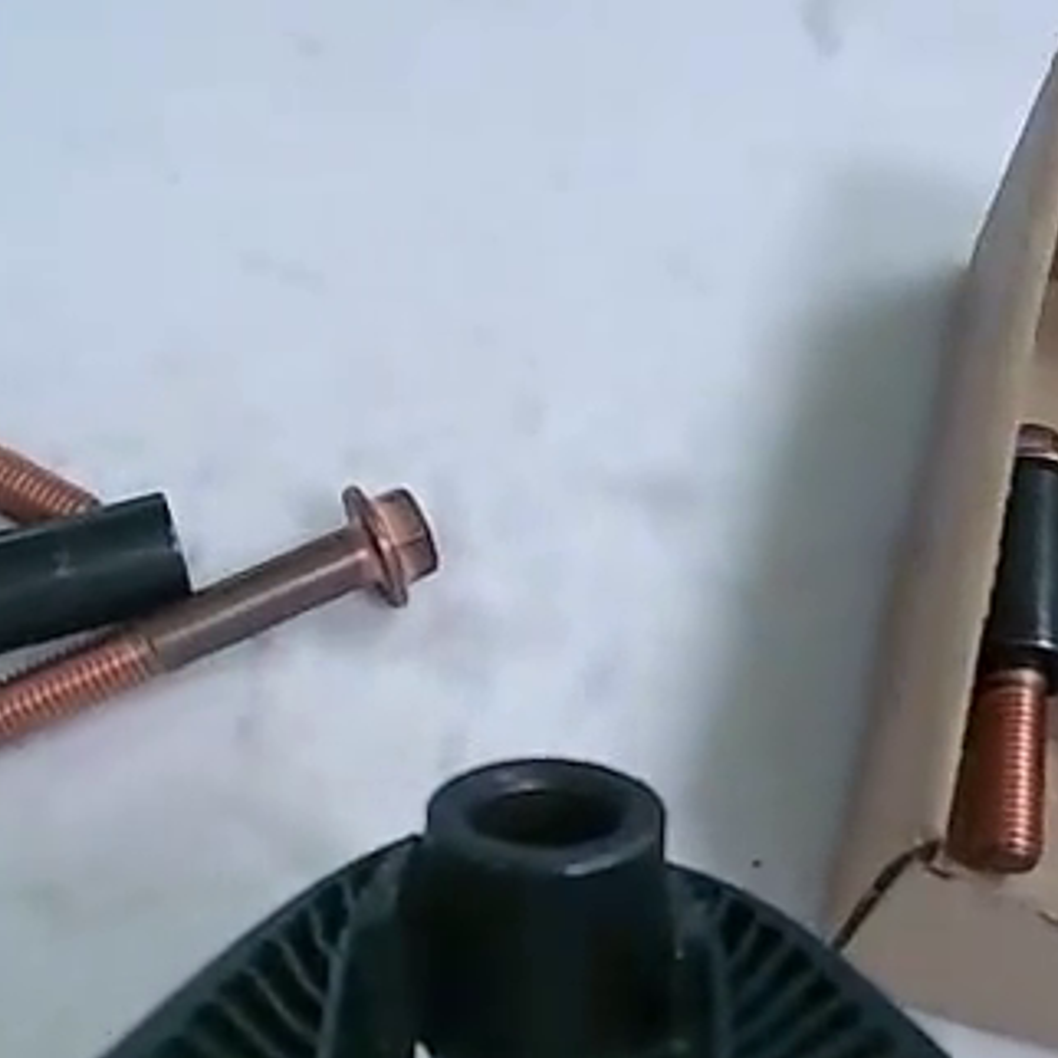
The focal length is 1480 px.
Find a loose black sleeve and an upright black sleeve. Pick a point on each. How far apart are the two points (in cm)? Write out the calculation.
Loose black sleeve: pixel (64, 570), depth: about 21.7 cm
Upright black sleeve: pixel (547, 1013), depth: about 11.8 cm
Offset in the image plane: about 8.6 cm
Depth offset = 21.7 - 11.8 = 9.9 cm
Straight-line distance = sqrt(offset in the image plane^2 + depth offset^2) = sqrt(8.6^2 + 9.9^2) = 13.1 cm
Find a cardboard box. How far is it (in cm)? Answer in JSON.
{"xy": [957, 589], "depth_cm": 19.2}
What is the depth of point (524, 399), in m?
0.26
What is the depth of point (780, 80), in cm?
30.8
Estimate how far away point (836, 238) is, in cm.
28.7
